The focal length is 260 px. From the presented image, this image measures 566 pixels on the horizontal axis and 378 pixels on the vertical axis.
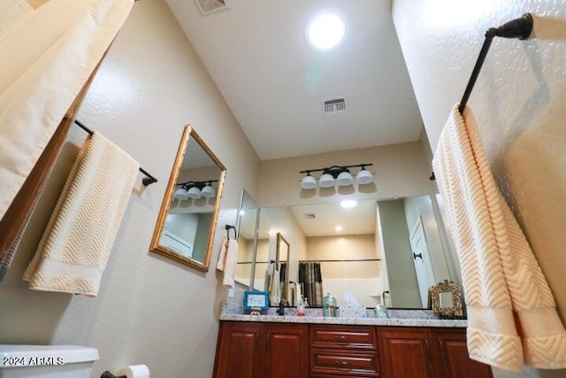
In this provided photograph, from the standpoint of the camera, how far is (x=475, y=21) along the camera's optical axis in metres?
0.76

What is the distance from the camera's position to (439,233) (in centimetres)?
235

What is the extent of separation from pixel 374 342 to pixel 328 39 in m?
2.17

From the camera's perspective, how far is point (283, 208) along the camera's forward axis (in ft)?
9.63

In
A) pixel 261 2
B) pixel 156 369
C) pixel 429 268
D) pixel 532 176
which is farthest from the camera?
pixel 429 268

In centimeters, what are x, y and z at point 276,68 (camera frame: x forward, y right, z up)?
(215, -6, 101)

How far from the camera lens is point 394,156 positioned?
9.33ft

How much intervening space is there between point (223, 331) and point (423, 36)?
7.52 feet

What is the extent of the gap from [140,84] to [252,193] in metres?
1.68

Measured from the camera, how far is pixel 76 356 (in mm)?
862

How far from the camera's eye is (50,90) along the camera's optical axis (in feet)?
1.94

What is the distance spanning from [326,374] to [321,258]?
42.5 inches

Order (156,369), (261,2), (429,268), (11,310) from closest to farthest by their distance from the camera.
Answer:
(11,310)
(156,369)
(261,2)
(429,268)

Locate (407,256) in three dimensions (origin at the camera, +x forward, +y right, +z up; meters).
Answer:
(2.38, 1.16, -0.63)

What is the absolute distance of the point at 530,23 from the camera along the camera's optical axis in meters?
0.54

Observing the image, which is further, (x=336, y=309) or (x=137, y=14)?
(x=336, y=309)

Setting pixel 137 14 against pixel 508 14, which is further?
pixel 137 14

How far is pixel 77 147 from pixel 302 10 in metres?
1.60

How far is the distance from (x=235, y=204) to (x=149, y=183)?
1.13 meters

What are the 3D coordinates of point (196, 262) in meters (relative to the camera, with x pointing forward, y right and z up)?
(1.75, -0.59, -0.50)

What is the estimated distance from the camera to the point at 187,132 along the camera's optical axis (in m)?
1.79

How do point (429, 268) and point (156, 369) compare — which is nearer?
point (156, 369)

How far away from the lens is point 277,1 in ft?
5.61
